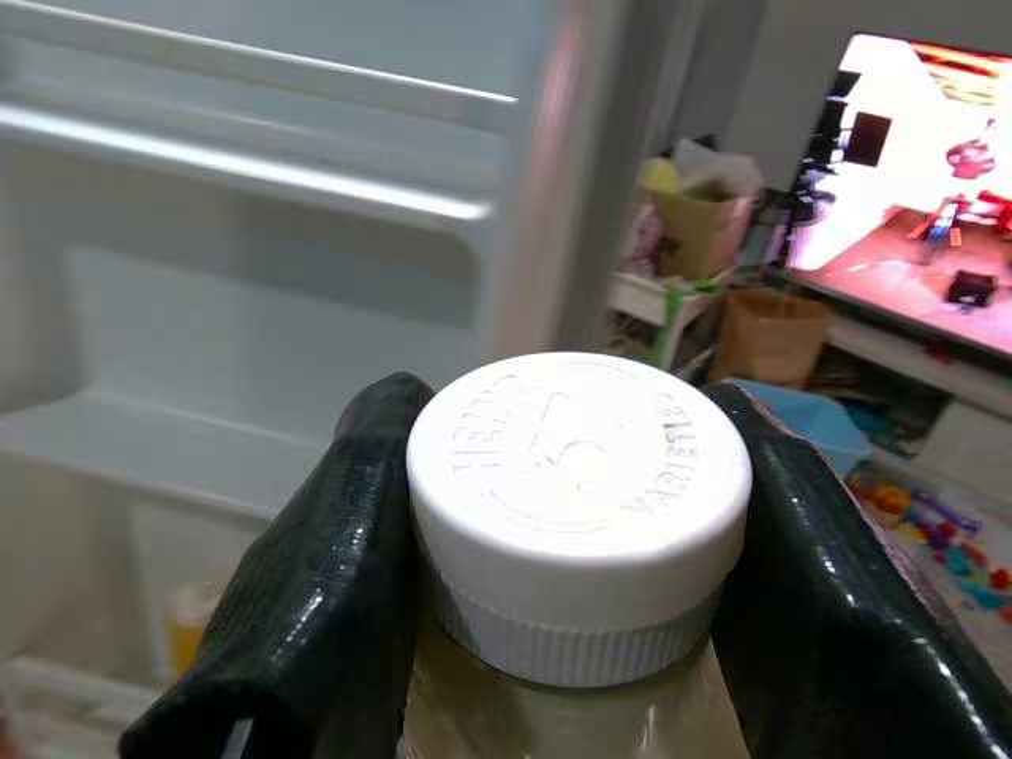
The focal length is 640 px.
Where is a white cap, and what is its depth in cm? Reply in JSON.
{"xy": [581, 483], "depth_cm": 6.5}
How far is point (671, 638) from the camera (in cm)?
6.5
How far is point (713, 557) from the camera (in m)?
0.062
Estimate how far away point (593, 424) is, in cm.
7.3
